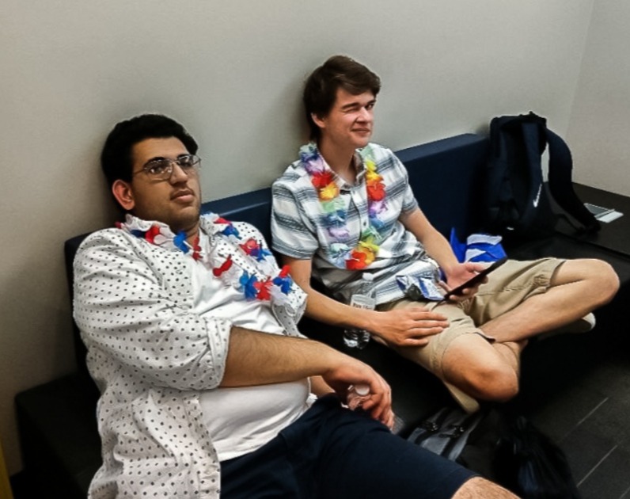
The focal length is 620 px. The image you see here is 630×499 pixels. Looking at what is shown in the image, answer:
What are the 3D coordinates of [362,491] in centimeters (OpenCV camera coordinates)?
(10, 50, 129)

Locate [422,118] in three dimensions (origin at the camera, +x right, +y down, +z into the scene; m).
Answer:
(0.44, -0.53, 2.53)

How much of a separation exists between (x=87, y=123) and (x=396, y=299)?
1073mm

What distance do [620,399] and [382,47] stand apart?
162 centimetres

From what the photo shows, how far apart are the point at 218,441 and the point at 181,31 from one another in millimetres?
1070

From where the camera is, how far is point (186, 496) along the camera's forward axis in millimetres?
1233

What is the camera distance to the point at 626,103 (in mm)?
3131

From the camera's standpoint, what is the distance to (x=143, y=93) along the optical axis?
166 cm

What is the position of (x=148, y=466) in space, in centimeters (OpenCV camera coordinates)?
(-33, 43, 124)

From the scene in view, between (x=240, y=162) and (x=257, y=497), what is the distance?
41.2 inches

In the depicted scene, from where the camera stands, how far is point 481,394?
5.72ft

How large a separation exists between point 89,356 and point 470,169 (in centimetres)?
177

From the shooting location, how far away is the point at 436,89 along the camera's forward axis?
2527mm

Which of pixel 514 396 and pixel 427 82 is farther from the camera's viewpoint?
pixel 427 82

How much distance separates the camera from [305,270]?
75.6 inches

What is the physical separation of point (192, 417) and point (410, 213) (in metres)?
1.24

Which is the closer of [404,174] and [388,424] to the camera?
[388,424]

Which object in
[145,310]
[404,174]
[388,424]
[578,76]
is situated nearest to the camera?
[145,310]

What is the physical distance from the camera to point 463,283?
7.01 ft

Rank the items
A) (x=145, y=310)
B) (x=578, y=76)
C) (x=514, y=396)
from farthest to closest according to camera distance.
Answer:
(x=578, y=76)
(x=514, y=396)
(x=145, y=310)

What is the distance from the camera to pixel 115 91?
5.28 ft

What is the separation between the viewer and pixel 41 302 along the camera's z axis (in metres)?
1.66

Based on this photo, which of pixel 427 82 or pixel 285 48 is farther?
pixel 427 82
